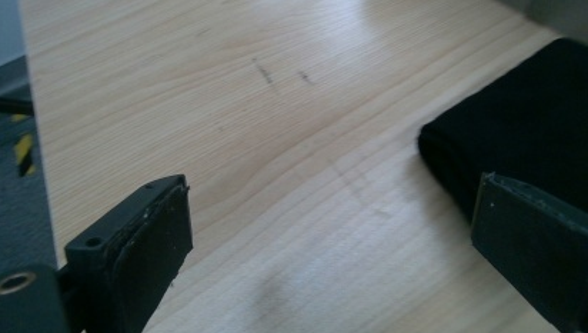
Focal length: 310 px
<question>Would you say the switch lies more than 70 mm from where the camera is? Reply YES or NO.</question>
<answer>Not in frame</answer>
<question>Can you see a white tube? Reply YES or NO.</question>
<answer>NO</answer>
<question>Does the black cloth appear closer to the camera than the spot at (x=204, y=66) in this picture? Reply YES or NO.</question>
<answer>YES</answer>
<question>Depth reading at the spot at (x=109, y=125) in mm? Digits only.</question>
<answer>210</answer>
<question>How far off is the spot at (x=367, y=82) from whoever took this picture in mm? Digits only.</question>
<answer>195</answer>
